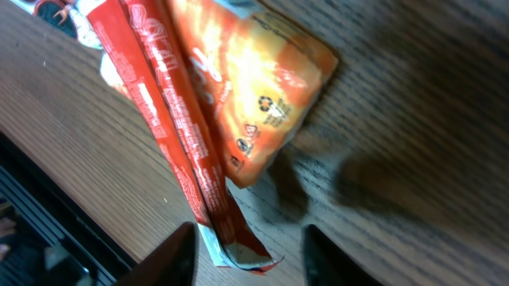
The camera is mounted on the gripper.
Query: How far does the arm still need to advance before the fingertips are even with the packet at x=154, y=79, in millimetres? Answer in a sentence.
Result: Along the tool axis, the packet at x=154, y=79 sits beyond the tool tip by 7 millimetres.
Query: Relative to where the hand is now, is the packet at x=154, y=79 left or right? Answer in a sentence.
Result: To center on the packet at x=154, y=79, the arm must translate left.
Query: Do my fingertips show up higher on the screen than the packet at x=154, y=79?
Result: No.
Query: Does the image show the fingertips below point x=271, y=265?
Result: No.
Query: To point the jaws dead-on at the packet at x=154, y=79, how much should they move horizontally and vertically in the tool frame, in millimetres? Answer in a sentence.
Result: In the tool frame, pointing the fingers straight at the packet at x=154, y=79 calls for a shift of 29 millimetres to the left and 56 millimetres up.
